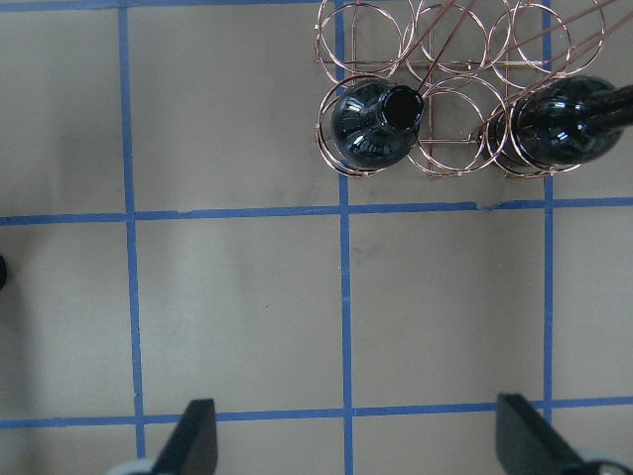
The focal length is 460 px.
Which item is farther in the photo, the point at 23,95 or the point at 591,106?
the point at 23,95

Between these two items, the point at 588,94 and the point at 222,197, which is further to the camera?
the point at 222,197

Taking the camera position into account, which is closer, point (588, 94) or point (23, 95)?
point (588, 94)

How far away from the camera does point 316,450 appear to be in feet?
1.790

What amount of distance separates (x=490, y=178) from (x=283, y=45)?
0.922 feet

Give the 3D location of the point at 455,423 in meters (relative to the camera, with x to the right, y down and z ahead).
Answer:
(0.165, 0.221, 0.546)

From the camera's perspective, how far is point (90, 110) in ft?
1.705

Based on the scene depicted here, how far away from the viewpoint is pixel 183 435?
121mm

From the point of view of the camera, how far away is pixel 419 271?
535 millimetres

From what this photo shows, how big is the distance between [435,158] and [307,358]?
27.6 cm

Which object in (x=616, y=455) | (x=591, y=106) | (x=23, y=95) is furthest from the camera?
(x=616, y=455)

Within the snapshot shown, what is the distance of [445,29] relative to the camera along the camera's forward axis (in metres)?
0.521

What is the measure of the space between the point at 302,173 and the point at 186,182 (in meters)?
0.133

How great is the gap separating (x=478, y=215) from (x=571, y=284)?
138 mm

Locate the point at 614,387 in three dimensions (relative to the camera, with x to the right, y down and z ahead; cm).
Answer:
(35.6, 17.9, 54.6)

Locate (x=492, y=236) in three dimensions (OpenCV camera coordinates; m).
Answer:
(0.204, -0.001, 0.534)

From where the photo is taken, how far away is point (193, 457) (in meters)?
0.120

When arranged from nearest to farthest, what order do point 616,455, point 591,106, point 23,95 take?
point 591,106, point 23,95, point 616,455

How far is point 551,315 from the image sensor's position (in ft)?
1.774

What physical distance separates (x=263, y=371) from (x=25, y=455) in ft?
0.983

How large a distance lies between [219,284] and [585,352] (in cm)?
43.9

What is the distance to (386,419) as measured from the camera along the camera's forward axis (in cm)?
54.5

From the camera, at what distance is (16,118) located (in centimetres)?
51.9
